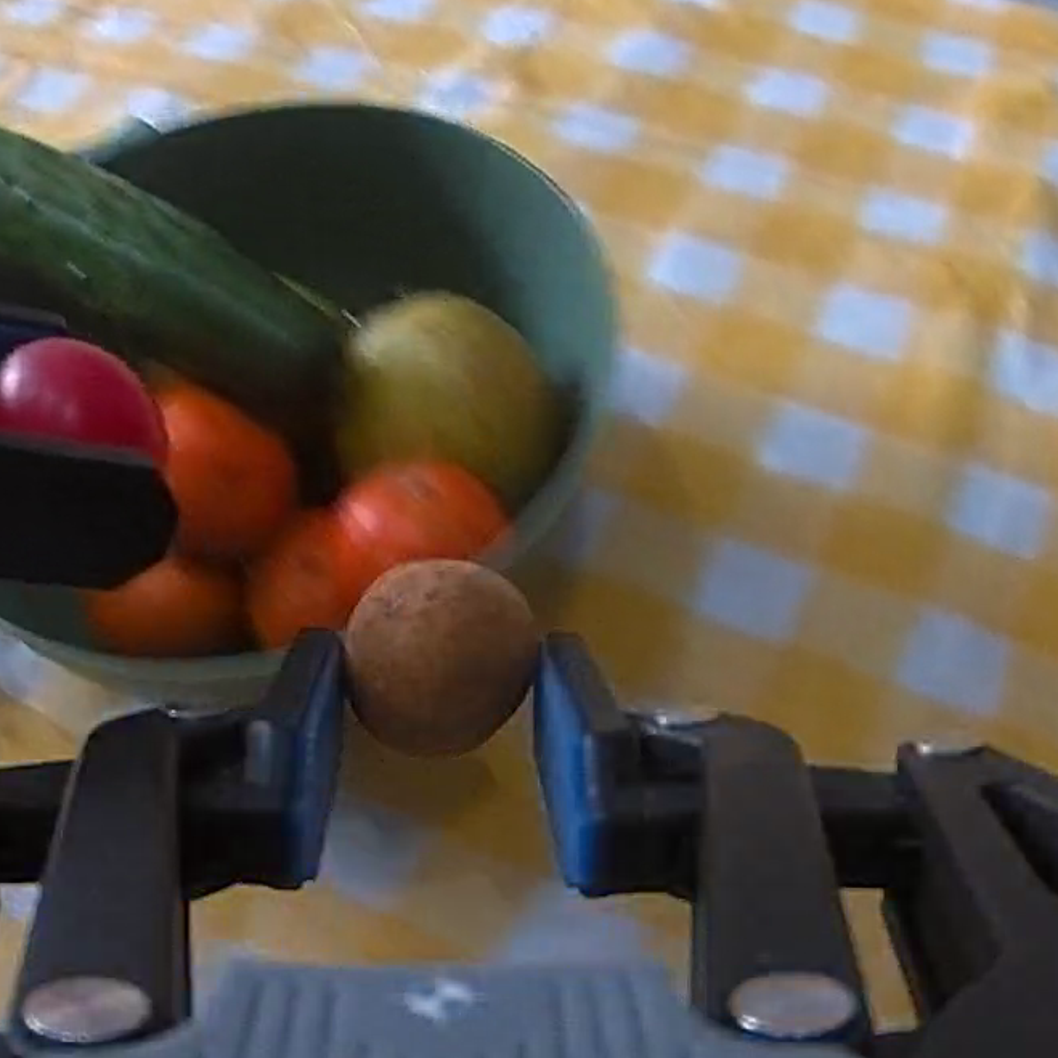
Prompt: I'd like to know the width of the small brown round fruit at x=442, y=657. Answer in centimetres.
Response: 2.5cm

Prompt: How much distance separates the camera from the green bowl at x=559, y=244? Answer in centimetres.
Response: 33.5cm

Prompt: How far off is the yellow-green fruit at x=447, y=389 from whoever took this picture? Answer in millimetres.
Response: 314mm

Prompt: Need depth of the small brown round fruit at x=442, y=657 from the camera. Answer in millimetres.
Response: 138mm

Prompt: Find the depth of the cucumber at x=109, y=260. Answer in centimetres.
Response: 30.8cm

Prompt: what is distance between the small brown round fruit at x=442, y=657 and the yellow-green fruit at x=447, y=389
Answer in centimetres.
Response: 17.8cm

